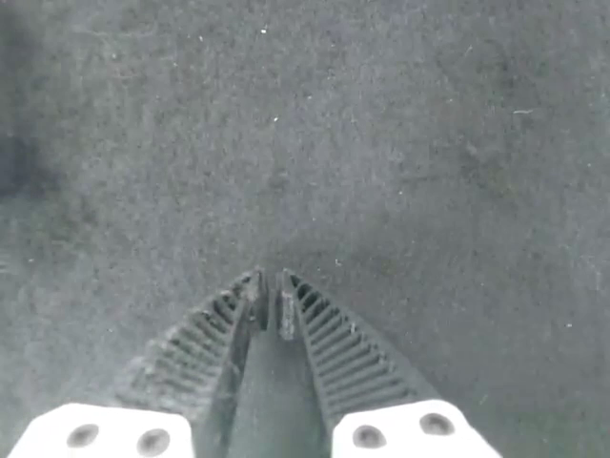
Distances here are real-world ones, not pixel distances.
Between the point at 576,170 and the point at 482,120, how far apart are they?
37 millimetres

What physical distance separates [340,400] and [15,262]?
11.9cm

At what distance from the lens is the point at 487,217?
155 millimetres

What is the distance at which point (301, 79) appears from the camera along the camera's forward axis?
0.153m

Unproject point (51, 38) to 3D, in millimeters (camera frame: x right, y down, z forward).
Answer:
(-84, -62, 147)

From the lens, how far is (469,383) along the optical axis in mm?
143

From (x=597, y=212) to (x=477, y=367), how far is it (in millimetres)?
69

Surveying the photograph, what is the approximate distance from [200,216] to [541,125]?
0.413 ft

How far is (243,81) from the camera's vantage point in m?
0.152

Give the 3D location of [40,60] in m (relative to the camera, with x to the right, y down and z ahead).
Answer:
(-0.088, -0.055, 0.147)

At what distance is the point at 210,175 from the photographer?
0.494 ft

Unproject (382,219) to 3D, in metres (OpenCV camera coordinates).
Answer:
(0.029, -0.001, 0.153)

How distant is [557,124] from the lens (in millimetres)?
156

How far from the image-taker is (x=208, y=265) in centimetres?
14.8

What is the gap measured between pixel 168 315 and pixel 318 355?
63 millimetres

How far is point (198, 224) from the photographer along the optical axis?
0.150 m

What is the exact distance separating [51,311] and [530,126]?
17.9cm

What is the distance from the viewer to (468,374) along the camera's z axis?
0.144 meters
